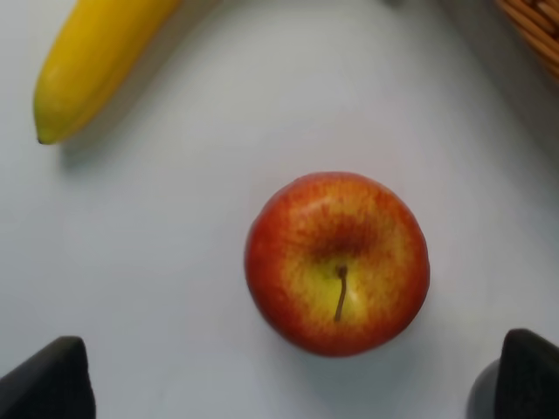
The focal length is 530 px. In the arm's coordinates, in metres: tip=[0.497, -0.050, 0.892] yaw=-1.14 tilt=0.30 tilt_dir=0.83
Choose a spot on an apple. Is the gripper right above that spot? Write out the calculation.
Apple: pixel (336, 259)
Where the gripper would land: (307, 261)
Error right in the image ≈ 0.012 m
Error up in the image ≈ 0.000 m
Image right, in the arm's axes = (cos(yaw), sin(yaw)) = (cos(-1.14), sin(-1.14)) = (0.418, -0.909)
Image up, in the arm's axes = (-sin(yaw), cos(yaw)) = (0.909, 0.418)
Move = error right × image right + error up × image up = 0.012 × (0.418, -0.909) + 0.000 × (0.909, 0.418) = (0.005, -0.011) m
Goal = tip + move = (0.497, -0.050) + (0.005, -0.011) = (0.502, -0.061) m
Distance to move = √(0.005² + (-0.011)²) = 0.012 m
Lined up (within 0.02 m)? 0.012 < 0.02, so yes
